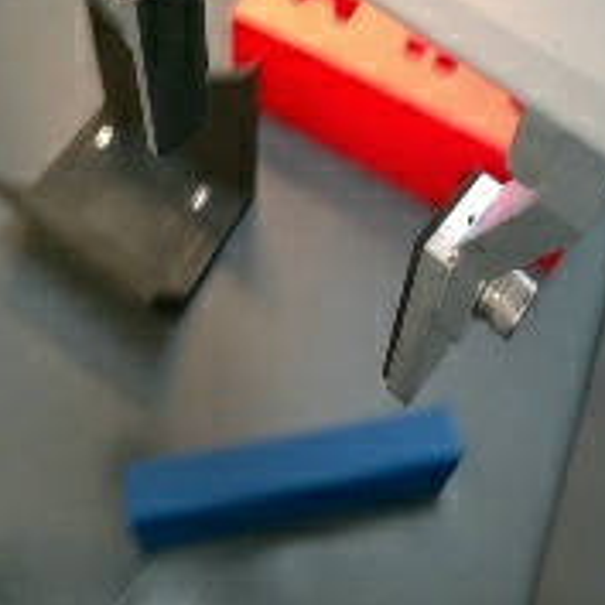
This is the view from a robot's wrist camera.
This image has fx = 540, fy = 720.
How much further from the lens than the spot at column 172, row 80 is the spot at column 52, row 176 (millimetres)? 172 mm
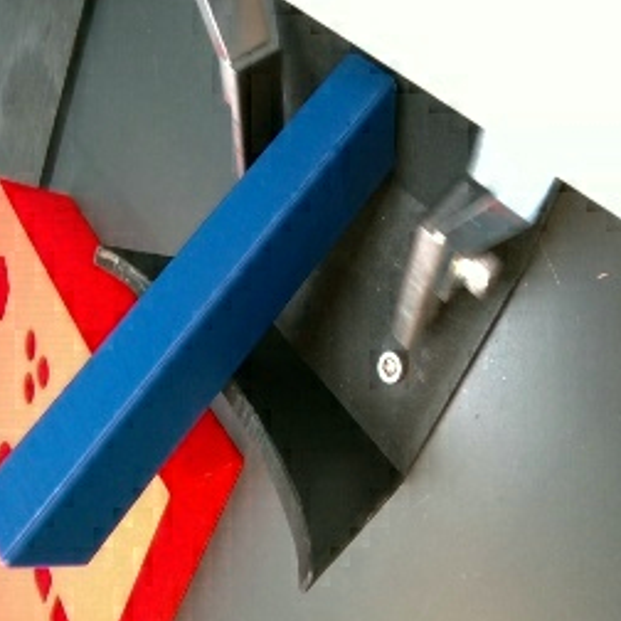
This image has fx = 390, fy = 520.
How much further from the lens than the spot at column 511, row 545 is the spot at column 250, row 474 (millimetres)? 64 mm
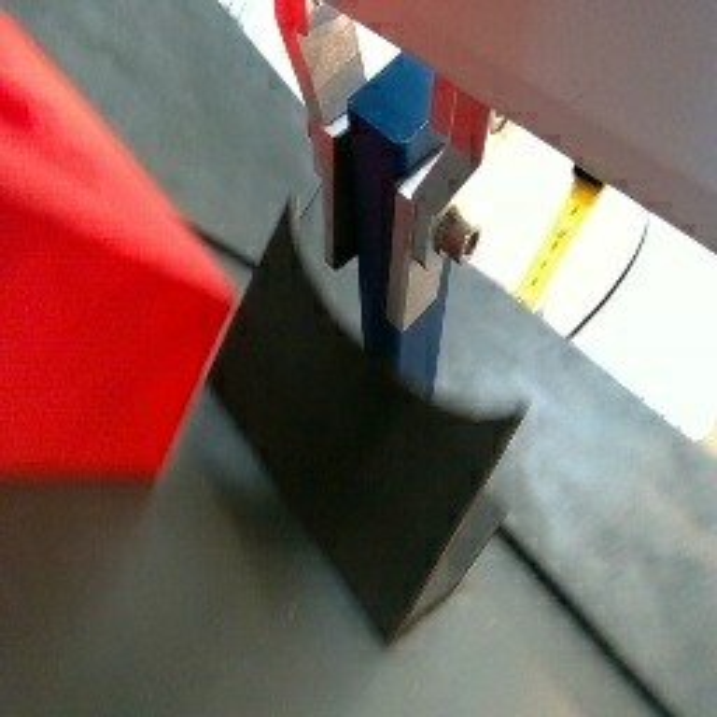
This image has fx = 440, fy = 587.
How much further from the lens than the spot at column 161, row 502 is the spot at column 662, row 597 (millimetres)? 191 mm
